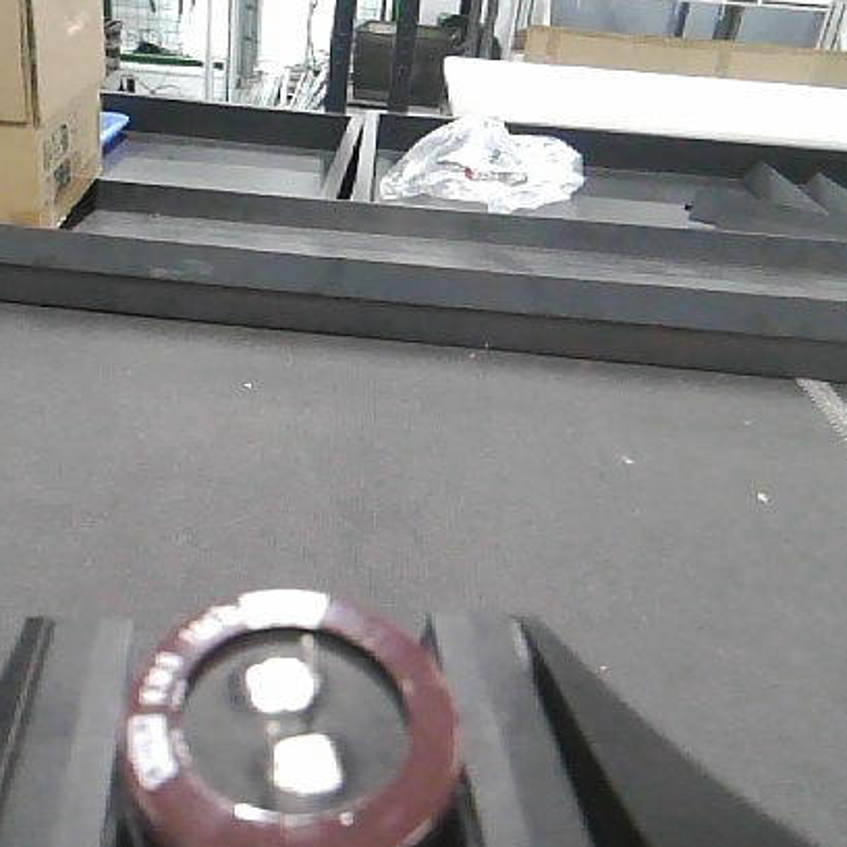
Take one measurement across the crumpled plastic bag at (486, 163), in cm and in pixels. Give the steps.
Physical size ≈ 28.9 cm
Opposite edges: (402, 154), (584, 175)
Size in pixels = √((584 - 402)² + (175 - 154)²) = 183 px
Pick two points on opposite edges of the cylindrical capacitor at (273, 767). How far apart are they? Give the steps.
Physical size ≈ 2.7 cm
Opposite edges: (123, 767), (459, 767)
Size in pixels = 459 - 123 = 336 px
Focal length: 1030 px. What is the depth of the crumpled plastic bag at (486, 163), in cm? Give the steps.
Depth = focal length · physical size / size in pixels = 1030 · 28.9 / 183 = 162.7 cm
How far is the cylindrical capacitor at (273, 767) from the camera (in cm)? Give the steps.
Depth = focal length · physical size / size in pixels = 1030 · 2.7 / 336 = 8.3 cm
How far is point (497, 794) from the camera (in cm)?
8.4
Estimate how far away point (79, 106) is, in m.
1.09
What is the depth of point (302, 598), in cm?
9.7
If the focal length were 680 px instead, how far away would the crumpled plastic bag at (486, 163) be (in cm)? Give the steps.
Depth = focal length · physical size / size in pixels = 680 · 28.9 / 183 = 107.4 cm
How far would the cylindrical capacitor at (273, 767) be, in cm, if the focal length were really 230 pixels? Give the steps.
Depth = focal length · physical size / size in pixels = 230 · 2.7 / 336 = 1.8 cm
